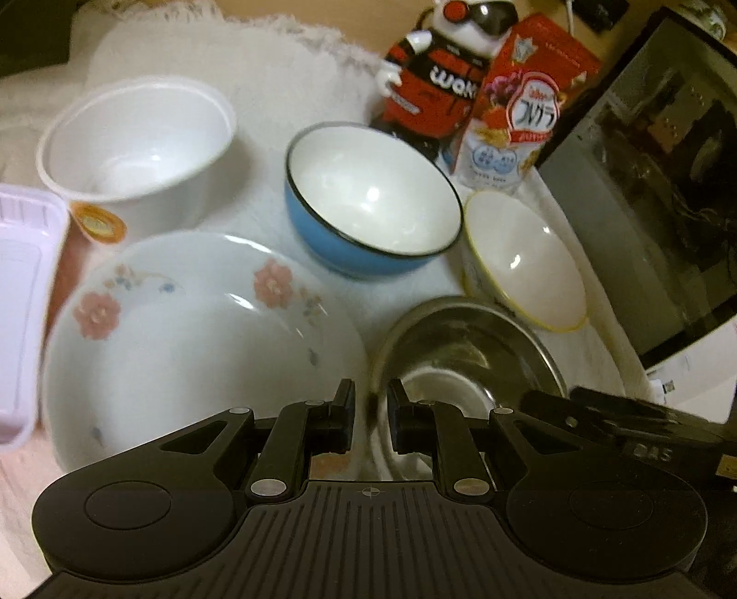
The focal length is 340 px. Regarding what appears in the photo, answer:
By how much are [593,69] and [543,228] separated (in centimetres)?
26.5

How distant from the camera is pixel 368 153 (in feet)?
0.92

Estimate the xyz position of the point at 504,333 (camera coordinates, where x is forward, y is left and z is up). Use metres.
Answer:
(0.237, -0.097, -0.023)

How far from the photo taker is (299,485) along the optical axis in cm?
6.2

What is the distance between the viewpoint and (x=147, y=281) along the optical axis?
18.1 centimetres

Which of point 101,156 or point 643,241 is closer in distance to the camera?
point 101,156

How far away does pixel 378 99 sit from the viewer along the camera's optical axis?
402 millimetres

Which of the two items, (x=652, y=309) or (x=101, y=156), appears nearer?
(x=101, y=156)

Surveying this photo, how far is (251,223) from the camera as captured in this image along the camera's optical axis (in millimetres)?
265

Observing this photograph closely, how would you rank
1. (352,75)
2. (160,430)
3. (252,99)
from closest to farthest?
(160,430)
(252,99)
(352,75)

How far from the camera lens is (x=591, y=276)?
0.38 metres

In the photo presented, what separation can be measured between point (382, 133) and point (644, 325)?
0.37 metres

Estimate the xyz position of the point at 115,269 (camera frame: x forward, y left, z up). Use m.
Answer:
(0.163, 0.150, 0.019)

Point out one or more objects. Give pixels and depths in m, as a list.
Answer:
- blue bowl (369, 203): 0.304 m
- dark appliance (645, 175): 0.320 m
- flowered plate (194, 337): 0.192 m
- steel bowl (465, 350): 0.248 m
- cereal bag (521, 102): 0.314 m
- white plastic cup (134, 143): 0.223 m

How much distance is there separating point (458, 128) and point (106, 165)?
1.238 ft

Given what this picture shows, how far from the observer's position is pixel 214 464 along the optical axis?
0.06 meters

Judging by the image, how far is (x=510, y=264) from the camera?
35.3 centimetres

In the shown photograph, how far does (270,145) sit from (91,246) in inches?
7.79
